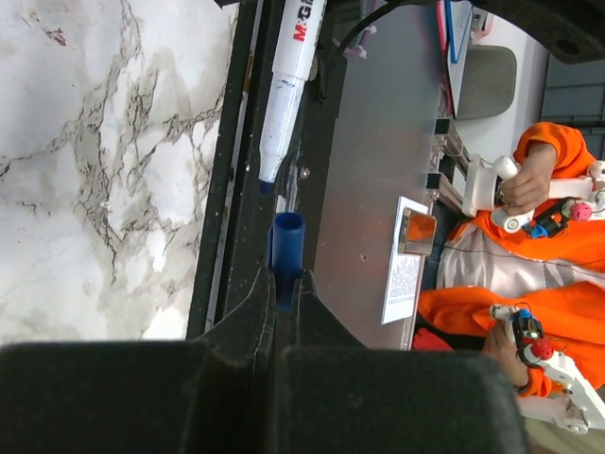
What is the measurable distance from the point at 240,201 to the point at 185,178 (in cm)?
6.0

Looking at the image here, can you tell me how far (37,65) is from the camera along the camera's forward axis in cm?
16.7

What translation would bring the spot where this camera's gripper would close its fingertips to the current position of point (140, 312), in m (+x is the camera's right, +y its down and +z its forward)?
(-0.095, 0.031, 0.078)

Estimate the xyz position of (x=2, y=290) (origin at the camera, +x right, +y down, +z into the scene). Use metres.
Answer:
(-0.137, 0.027, 0.166)

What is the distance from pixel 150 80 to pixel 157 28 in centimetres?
3.1

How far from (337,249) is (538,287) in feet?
3.056

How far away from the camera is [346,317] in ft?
1.588

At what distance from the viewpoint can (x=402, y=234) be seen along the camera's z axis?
62.8 centimetres

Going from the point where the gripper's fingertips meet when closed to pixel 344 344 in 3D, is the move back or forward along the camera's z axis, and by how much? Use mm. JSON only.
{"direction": "back", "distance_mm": 70}

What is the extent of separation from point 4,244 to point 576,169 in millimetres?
950

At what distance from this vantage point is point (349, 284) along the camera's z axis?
481 mm

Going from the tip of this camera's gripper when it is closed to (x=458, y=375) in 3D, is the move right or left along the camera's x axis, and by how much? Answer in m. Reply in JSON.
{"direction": "right", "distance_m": 0.020}

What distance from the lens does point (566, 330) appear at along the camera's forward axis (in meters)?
1.026

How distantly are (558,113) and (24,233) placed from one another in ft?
7.933

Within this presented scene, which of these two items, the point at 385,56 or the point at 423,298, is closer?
the point at 385,56

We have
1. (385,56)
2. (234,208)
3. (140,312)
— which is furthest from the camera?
(385,56)

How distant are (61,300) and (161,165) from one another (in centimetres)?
9.3

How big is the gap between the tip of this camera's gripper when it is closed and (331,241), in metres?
0.276

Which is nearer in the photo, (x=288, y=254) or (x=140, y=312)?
(x=288, y=254)

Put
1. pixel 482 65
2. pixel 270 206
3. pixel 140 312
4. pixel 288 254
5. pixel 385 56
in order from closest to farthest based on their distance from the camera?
1. pixel 288 254
2. pixel 140 312
3. pixel 270 206
4. pixel 385 56
5. pixel 482 65

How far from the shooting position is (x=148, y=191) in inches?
8.76

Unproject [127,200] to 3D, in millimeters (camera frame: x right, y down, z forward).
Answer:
(-102, -18, 212)

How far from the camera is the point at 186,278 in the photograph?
25.6 cm

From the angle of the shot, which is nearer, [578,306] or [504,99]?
[578,306]

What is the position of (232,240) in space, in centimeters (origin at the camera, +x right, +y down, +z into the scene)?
(-5.8, 0.7, 29.5)

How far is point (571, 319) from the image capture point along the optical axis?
1.028 metres

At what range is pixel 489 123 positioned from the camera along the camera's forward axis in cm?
216.7
